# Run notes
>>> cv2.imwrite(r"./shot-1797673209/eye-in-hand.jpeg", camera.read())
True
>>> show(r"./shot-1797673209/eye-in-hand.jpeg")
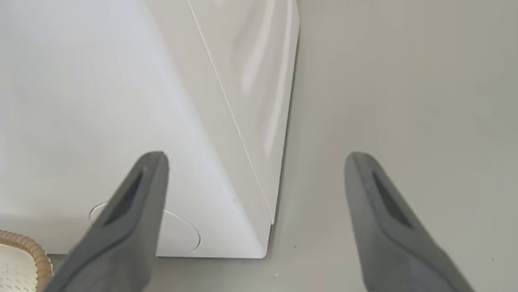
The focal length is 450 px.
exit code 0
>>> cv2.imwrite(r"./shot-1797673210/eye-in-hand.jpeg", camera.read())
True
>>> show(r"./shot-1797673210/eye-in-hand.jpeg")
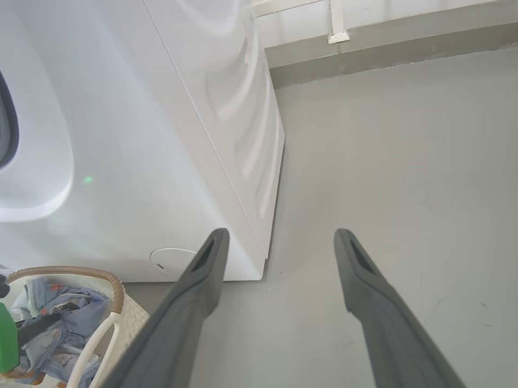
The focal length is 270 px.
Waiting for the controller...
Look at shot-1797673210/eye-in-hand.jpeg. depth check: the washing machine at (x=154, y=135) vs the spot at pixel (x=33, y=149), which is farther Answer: spot at pixel (x=33, y=149)
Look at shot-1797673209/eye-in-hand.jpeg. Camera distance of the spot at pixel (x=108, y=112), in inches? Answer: 11.2
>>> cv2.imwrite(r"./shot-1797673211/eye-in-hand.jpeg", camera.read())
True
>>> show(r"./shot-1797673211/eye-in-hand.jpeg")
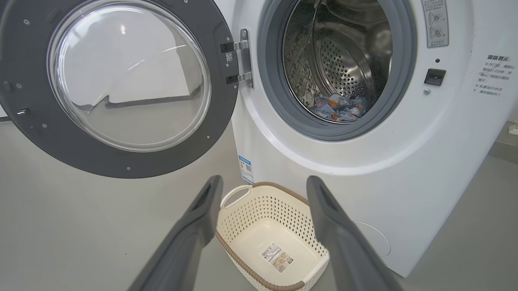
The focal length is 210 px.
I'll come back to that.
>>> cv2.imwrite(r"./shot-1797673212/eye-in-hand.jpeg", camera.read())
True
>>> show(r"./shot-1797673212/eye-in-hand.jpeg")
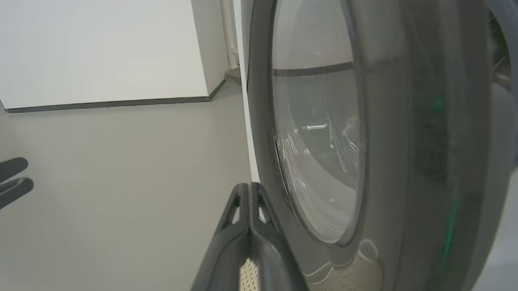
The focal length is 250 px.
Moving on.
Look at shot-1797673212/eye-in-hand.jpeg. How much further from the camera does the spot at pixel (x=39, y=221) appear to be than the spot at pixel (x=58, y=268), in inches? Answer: 5.3
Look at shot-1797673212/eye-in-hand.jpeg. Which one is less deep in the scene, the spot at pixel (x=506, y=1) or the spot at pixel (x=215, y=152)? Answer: spot at pixel (x=506, y=1)
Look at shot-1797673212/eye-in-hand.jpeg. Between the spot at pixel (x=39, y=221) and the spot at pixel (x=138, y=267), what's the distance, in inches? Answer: 16.5
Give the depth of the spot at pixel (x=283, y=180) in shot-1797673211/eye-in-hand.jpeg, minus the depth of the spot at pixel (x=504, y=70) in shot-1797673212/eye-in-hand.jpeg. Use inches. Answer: 15.7
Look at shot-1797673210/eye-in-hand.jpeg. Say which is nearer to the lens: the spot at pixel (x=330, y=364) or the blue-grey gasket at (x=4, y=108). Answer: blue-grey gasket at (x=4, y=108)
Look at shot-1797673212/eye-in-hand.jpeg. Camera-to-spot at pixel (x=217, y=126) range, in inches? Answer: 49.0
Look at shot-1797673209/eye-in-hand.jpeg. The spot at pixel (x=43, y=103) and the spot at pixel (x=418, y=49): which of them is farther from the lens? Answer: spot at pixel (x=418, y=49)
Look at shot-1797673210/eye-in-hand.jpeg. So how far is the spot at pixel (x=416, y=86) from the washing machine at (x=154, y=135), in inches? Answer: 29.6
